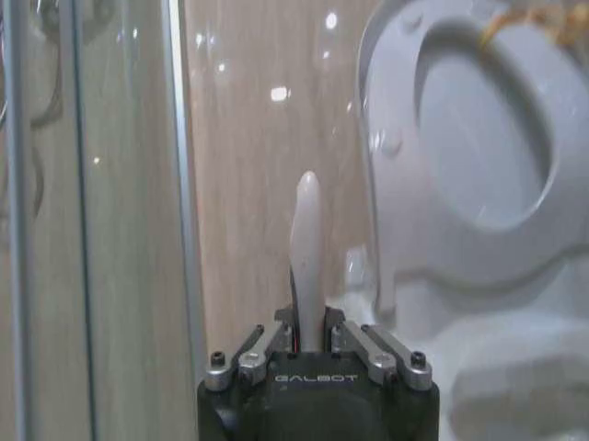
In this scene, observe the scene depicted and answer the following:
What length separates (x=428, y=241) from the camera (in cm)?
42.2

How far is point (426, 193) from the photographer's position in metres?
0.43

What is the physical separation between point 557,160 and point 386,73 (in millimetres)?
283

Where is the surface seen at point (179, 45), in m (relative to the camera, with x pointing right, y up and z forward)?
(-0.317, 0.364, 0.808)

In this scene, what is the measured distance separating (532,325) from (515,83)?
1.094 feet

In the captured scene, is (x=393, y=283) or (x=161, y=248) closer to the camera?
(x=393, y=283)

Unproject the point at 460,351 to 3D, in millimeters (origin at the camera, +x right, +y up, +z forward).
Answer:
(218, -126, 391)

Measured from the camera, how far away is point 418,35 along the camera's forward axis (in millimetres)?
531

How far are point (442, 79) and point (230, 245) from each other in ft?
1.81

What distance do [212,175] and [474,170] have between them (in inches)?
23.87

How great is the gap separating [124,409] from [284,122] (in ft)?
1.99

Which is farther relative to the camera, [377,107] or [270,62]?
[270,62]

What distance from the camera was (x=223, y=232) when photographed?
0.78m

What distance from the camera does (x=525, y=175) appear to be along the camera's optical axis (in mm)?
494

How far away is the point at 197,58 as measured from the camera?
84.4cm

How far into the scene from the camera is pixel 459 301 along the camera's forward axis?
416 mm

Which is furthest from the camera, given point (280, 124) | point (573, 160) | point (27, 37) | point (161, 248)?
point (280, 124)

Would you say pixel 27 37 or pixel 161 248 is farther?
pixel 161 248

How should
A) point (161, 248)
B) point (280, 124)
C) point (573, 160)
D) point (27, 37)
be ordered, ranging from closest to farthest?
point (27, 37) → point (573, 160) → point (161, 248) → point (280, 124)

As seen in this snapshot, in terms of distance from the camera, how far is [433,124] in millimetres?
540

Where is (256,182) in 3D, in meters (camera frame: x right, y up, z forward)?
(-0.106, 0.083, 0.795)

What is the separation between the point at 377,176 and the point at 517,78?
321 mm

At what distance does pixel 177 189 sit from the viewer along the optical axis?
0.76 m
